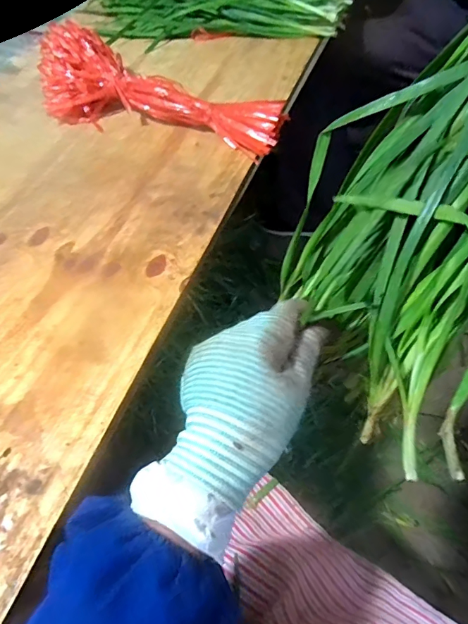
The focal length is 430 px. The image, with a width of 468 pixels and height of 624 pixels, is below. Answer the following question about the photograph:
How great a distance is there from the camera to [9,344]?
14.37 inches

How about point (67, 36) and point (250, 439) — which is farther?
point (67, 36)

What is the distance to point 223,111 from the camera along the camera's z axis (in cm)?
49.1

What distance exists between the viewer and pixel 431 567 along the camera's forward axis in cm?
78.2

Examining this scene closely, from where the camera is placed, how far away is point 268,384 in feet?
0.789

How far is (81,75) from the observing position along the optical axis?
52.9 cm

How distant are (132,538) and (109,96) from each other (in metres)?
0.520

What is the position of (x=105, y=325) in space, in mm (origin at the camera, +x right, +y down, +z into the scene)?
(-110, 12, 370)

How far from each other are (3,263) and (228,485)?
1.073 ft

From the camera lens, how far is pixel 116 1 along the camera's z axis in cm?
75.4

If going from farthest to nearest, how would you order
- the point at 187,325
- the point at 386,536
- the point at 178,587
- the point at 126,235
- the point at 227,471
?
the point at 187,325 > the point at 386,536 > the point at 126,235 > the point at 227,471 > the point at 178,587

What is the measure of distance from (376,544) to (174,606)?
0.752m

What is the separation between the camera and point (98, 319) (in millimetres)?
374

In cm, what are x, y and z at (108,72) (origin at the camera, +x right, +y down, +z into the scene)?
(-15.6, -29.9, 53.7)

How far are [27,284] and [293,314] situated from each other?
0.270 m

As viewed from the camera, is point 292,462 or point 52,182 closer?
point 52,182

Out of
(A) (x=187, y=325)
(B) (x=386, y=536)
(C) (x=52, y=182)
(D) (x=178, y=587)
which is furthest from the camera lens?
(A) (x=187, y=325)

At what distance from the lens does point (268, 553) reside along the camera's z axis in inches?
15.22

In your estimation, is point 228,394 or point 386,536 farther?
point 386,536

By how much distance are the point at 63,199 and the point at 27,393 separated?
0.231 m

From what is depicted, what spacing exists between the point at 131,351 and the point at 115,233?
143 mm

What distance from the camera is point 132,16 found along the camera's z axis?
0.698 metres

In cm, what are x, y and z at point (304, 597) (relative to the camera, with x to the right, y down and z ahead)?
(5.9, 23.9, 36.1)
